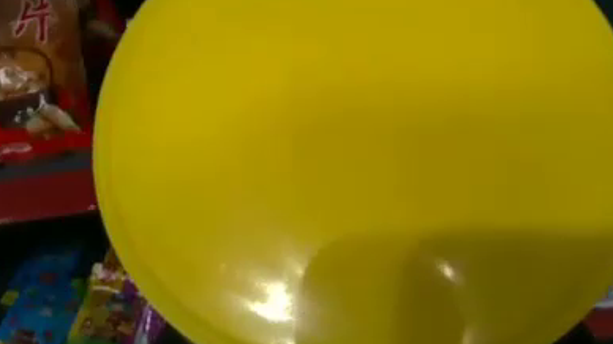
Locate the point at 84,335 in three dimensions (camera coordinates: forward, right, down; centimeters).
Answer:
(79.3, -34.4, 25.6)

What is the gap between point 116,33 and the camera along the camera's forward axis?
57.3 centimetres

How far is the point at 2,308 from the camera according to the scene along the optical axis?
34.67 inches

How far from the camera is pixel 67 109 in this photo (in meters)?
0.467

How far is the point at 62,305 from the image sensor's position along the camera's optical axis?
84.2 cm

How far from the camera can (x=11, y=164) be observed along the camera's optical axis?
0.480 m

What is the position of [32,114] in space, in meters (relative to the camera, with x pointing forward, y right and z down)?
(0.464, -0.242, -0.050)

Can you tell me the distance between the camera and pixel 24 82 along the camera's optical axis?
468mm

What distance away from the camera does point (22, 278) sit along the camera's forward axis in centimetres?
89.2

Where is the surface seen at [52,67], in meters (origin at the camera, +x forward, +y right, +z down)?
(0.476, -0.229, -0.095)

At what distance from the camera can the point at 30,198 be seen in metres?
0.469

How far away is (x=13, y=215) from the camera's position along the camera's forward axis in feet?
1.556
